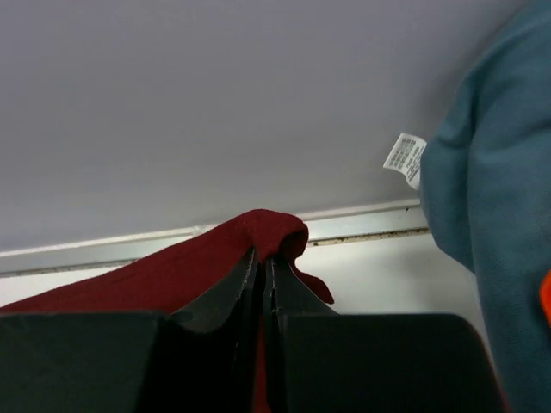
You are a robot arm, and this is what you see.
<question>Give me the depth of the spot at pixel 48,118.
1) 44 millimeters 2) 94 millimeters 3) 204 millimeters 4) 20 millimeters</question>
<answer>3</answer>
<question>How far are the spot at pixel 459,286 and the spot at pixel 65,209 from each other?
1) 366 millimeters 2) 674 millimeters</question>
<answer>1</answer>
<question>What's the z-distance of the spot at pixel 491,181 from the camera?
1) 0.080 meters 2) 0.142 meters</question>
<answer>2</answer>
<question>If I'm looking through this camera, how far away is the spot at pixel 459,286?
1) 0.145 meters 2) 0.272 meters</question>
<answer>2</answer>
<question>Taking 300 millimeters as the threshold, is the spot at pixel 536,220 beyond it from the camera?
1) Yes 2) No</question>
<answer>2</answer>
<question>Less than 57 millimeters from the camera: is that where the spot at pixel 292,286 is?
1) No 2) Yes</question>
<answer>1</answer>
